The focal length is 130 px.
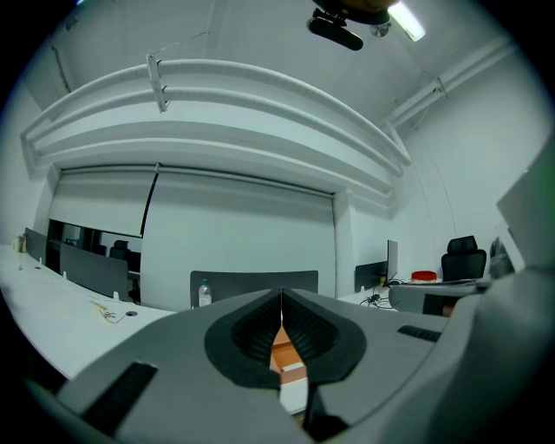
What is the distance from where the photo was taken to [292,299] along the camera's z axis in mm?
88

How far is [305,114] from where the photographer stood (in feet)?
2.574

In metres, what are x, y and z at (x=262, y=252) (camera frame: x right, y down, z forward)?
(-0.143, 0.244, 1.078)

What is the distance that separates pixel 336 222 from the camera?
4.623 ft

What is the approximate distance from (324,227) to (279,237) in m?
0.528

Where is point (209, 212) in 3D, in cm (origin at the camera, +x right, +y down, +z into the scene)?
(-57.4, -9.6, 100.2)

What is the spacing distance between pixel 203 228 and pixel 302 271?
0.821 meters

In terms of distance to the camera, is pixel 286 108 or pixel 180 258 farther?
pixel 180 258

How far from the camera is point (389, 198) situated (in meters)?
1.646

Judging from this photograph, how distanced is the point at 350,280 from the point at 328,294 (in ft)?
0.904

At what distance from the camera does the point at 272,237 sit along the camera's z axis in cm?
114.0

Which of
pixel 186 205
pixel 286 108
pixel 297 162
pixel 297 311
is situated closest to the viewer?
pixel 297 311

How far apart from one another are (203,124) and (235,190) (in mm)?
618

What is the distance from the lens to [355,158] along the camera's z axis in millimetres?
1337

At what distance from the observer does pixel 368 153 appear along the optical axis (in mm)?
1055

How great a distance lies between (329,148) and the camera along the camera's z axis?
1.198 m

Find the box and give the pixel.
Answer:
(283, 350)

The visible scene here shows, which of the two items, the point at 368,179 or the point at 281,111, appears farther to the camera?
the point at 368,179
